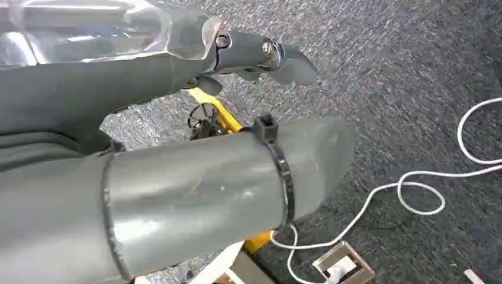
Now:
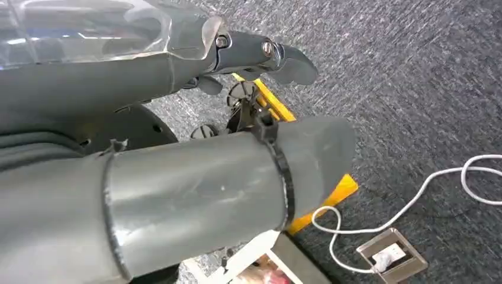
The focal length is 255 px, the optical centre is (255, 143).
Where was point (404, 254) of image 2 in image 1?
[355, 265]
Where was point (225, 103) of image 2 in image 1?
[186, 125]
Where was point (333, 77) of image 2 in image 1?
[287, 102]
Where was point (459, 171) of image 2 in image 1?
[395, 187]
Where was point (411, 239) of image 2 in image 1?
[360, 251]
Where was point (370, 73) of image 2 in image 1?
[318, 99]
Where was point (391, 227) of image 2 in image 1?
[342, 240]
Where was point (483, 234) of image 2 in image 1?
[418, 242]
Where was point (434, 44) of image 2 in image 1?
[370, 76]
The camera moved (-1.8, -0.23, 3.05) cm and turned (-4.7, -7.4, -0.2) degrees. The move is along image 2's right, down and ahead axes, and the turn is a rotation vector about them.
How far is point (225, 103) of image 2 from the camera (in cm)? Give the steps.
Same point in image 1: (186, 125)
Lens distortion: small
With the camera's turn undone = (186, 125) rotated by (4.7, 7.4, 0.2) degrees = (220, 104)
Shift in x = 220 - 225 = -5 px, too small to triangulate
Depth ≈ 70.3 cm
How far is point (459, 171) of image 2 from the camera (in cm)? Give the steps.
Same point in image 1: (395, 187)
Lens distortion: small
With the camera's turn undone = (395, 187) rotated by (4.7, 7.4, 0.2) degrees = (439, 169)
Shift in x = 439 - 459 = -20 px
Pixels from centre = 439 - 255 = 184 px
Depth = (focal length · move right - pixels from centre · move ahead) / shift = (255 · (-1.8) - 184 · 3.05) / (-20) = (-459 - 561.2) / (-20) = -1020.2 / (-20) = 51.0 cm
